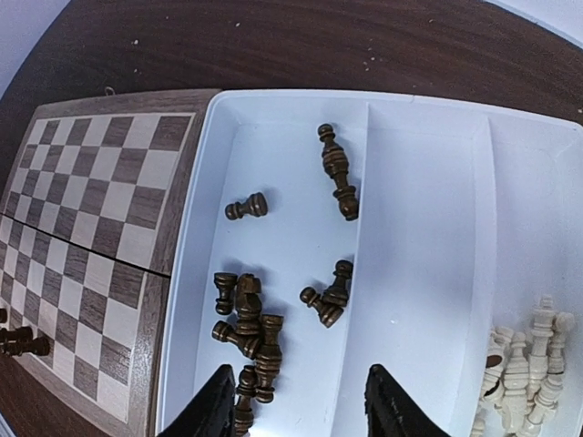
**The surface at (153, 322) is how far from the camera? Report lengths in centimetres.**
Maybe 18.3 centimetres.

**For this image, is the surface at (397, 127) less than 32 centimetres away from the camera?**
Yes

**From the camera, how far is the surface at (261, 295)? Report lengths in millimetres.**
196 millimetres or so.

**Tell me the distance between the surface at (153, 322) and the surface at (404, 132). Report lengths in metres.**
Close to 0.216 metres.

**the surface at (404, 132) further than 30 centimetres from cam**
No

